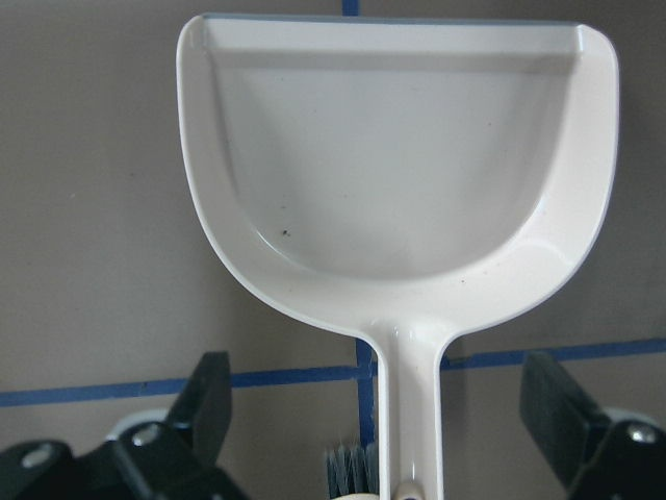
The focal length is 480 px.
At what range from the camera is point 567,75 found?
280mm

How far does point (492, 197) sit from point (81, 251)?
9.93 inches

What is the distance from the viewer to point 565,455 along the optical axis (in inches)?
4.47

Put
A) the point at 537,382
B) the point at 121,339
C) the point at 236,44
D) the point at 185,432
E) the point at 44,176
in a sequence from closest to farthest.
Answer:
1. the point at 185,432
2. the point at 537,382
3. the point at 236,44
4. the point at 44,176
5. the point at 121,339

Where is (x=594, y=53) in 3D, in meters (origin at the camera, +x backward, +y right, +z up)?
(-0.269, 0.144, 0.109)

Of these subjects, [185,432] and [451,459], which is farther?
[451,459]

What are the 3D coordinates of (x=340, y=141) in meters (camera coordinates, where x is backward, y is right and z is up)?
(-0.281, 0.002, 0.063)

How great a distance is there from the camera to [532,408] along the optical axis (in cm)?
13.4

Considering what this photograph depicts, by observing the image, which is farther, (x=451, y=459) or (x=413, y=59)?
(x=451, y=459)

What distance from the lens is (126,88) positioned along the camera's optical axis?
0.277m

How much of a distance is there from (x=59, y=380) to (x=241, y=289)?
0.413 feet

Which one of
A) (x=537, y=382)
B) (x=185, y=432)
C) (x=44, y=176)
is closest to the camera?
(x=185, y=432)

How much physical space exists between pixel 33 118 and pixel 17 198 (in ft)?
0.155

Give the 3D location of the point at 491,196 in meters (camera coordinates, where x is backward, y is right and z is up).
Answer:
(-0.301, 0.096, 0.033)

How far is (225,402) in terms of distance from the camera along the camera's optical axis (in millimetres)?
133

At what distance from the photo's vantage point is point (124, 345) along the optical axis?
0.298m

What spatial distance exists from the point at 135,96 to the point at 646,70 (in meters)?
0.317

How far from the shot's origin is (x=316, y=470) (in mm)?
313

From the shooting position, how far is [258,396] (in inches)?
12.09

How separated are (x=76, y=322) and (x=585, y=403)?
0.927ft

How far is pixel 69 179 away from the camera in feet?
0.918

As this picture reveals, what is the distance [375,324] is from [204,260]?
11.4 centimetres
